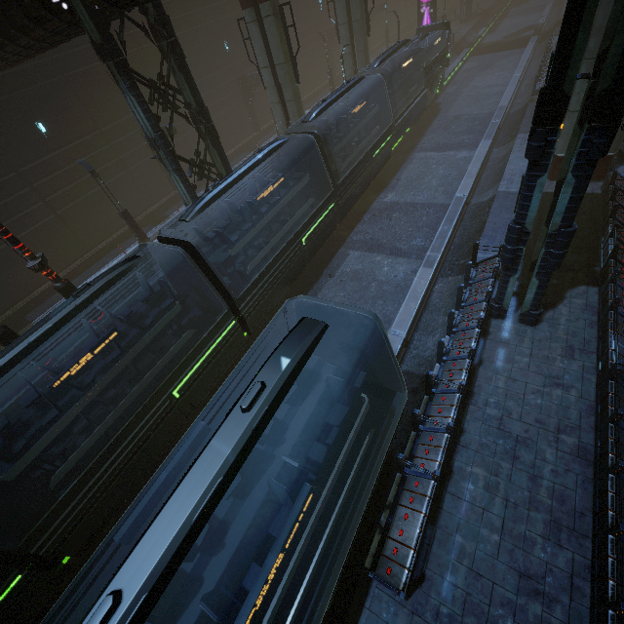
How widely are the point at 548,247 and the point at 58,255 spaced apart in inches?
1068

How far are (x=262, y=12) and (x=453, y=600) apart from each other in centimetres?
2423

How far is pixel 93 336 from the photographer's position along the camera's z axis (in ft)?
31.3

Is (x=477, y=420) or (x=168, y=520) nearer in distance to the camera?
(x=168, y=520)

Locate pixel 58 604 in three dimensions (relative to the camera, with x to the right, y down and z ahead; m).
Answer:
(-7.34, 8.50, 9.05)

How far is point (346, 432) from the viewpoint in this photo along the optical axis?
23.9ft

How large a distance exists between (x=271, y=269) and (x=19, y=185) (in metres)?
18.1

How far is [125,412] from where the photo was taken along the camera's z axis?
9625mm

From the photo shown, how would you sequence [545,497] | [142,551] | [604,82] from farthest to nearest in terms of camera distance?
[545,497] > [604,82] > [142,551]

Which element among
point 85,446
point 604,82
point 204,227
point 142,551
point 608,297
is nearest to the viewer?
point 142,551

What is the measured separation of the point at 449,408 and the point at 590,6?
8.28m

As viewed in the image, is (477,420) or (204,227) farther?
(204,227)

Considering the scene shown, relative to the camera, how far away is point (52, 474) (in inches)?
327

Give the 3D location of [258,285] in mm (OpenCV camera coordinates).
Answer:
(-2114, -1067, 12414)

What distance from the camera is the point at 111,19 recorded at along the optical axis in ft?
38.1

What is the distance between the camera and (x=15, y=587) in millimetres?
7375

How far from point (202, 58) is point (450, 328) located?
31.3 meters

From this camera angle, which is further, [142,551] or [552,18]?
[552,18]

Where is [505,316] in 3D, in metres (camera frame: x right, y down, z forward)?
(6.43, 0.15, 10.37)

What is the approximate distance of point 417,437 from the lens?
8.55 metres

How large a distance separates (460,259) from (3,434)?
55.3 feet

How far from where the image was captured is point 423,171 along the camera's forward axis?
829 inches

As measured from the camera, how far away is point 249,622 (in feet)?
11.9
